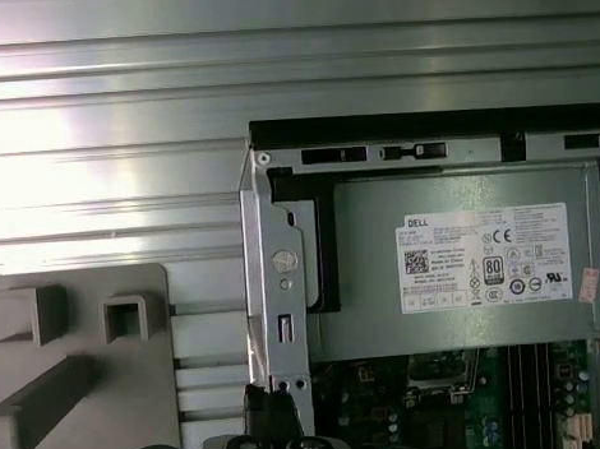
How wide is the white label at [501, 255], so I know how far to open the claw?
roughly 41 millimeters
